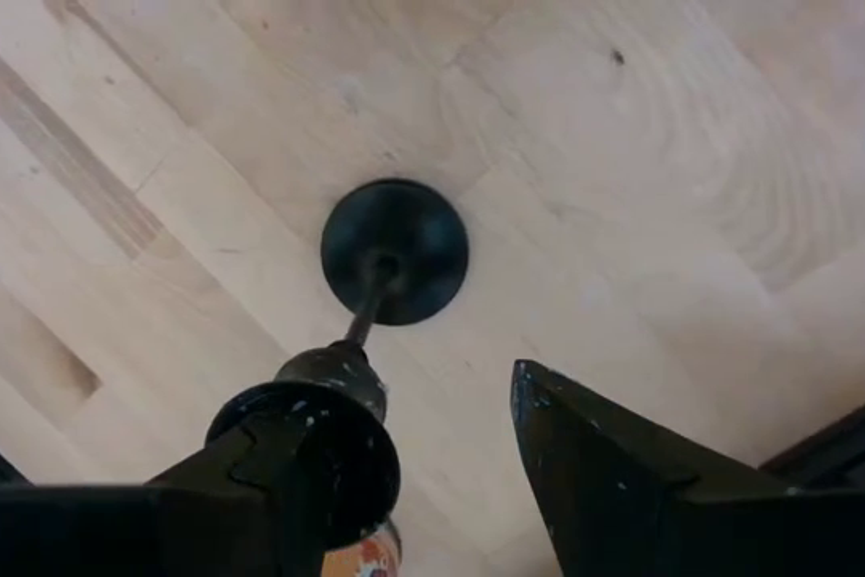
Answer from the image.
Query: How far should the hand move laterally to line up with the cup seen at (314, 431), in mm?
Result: Left 20 mm
